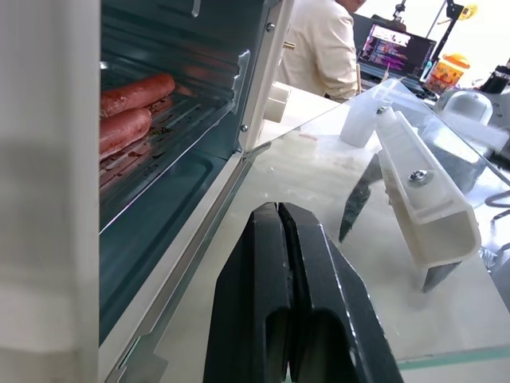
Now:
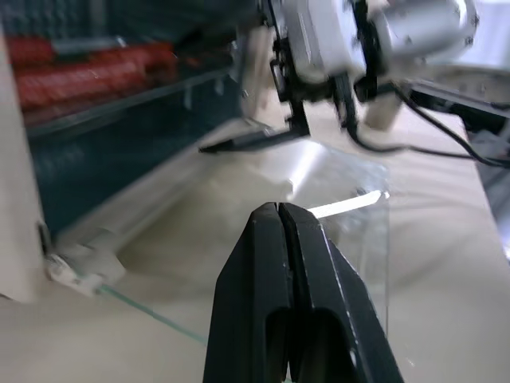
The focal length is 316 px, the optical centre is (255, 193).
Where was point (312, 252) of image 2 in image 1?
on the gripper
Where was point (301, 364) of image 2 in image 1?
on the gripper
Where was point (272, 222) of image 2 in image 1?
on the gripper
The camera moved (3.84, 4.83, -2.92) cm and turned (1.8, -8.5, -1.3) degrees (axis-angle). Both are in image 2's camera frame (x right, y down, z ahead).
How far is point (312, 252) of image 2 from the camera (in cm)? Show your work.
Match in image 1: it moves with the camera, so can't triangulate
Depth by eye ≈ 6.8 cm
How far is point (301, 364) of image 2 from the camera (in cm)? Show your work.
Match in image 1: it moves with the camera, so can't triangulate
Depth by eye ≈ 6.4 cm
